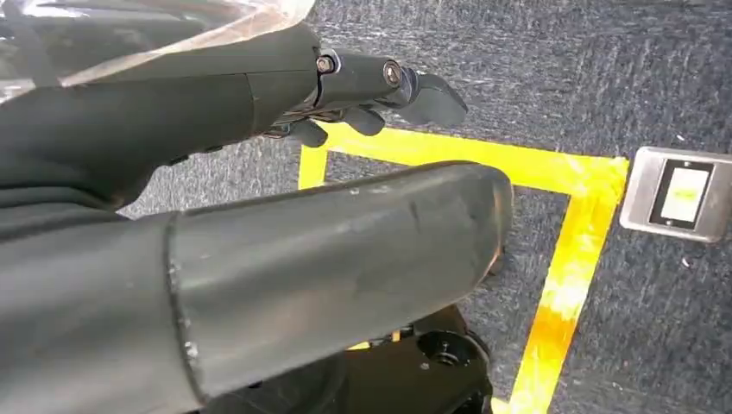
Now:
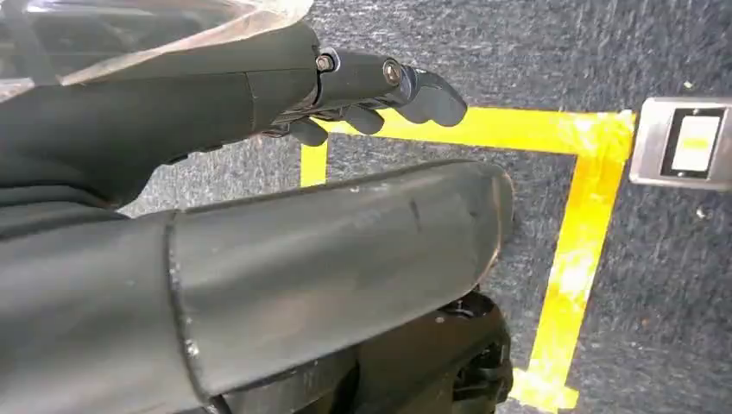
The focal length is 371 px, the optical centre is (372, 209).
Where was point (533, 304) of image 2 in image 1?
[518, 337]
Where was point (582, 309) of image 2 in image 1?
[566, 344]
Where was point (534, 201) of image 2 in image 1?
[526, 236]
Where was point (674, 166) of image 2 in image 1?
[663, 214]
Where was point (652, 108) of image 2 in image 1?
[645, 156]
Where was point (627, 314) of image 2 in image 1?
[609, 354]
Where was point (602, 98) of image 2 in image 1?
[598, 143]
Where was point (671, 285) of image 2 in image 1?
[653, 329]
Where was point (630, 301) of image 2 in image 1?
[613, 342]
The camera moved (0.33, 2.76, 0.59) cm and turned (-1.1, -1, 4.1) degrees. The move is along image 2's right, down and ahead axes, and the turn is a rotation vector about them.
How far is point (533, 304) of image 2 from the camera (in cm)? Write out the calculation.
In image 1: (518, 337)
Lens distortion: small
With the camera's turn undone = (518, 337) rotated by (1.1, 1, -4.1) degrees = (533, 319)
Shift in y = 319 - 304 = 15 px
Pixels from centre = 319 - 209 = 110 px
Depth = (focal length * move down - pixels from centre * move ahead) / shift = (371 * 2.76 - 110 * 0.59) / 15 = (1023.96 - 64.9) / 15 = 959.06 / 15 = 63.9 cm
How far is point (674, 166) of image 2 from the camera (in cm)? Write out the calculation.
In image 1: (663, 214)
Lens distortion: small
With the camera's turn undone = (663, 214) rotated by (1.1, 1, -4.1) degrees = (673, 186)
Shift in y = 186 - 166 = 20 px
Pixels from centre = 186 - 209 = -23 px
Depth = (focal length * move down - pixels from centre * move ahead) / shift = (371 * 2.76 - (-23) * 0.59) / 20 = (1023.96 - (-13.57)) / 20 = 1037.53 / 20 = 51.9 cm
